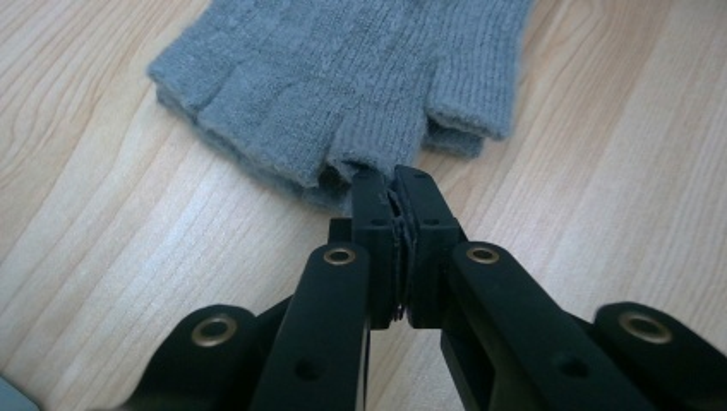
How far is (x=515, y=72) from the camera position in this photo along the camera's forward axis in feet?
0.455

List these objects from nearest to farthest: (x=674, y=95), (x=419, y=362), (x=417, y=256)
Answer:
(x=417, y=256)
(x=419, y=362)
(x=674, y=95)

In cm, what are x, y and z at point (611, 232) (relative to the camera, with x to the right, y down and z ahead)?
(9.0, 1.0, 13.4)

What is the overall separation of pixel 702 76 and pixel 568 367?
0.560ft

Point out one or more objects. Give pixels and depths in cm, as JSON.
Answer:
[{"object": "glove", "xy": [343, 77], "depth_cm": 13.3}]

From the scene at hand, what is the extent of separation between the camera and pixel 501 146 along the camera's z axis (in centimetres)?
14.3

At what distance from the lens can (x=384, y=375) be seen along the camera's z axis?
118mm

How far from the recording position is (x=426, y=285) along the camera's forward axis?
84mm

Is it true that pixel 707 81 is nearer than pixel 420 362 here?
No

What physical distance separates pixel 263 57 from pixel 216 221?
2.46 inches

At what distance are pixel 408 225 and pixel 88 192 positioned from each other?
0.119 metres

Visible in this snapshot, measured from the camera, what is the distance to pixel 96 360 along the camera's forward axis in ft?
0.382

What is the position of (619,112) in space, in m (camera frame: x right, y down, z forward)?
(0.103, -0.038, 0.148)

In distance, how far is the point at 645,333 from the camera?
2.29 inches

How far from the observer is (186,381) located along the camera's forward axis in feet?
0.166

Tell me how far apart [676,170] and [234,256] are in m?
0.168

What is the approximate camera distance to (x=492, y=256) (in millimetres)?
76

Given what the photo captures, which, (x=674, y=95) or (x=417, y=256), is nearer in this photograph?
(x=417, y=256)
